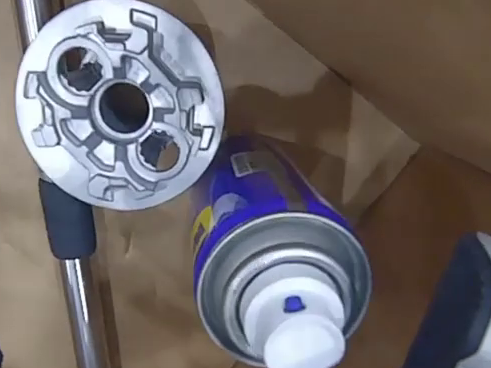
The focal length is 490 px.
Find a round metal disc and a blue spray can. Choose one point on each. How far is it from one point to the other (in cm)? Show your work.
Round metal disc: at (118, 95), depth ≈ 15.1 cm
Blue spray can: at (278, 223), depth ≈ 11.8 cm
Offset in the image plane ≈ 6.2 cm
Depth offset = 15.1 − 11.8 = 3.3 cm
Distance = √(offset in the image plane² + depth offset²) = √(6.2² + 3.3²) = 7.0 cm
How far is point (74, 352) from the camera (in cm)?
24.2
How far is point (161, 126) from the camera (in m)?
0.148
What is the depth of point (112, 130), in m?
0.148
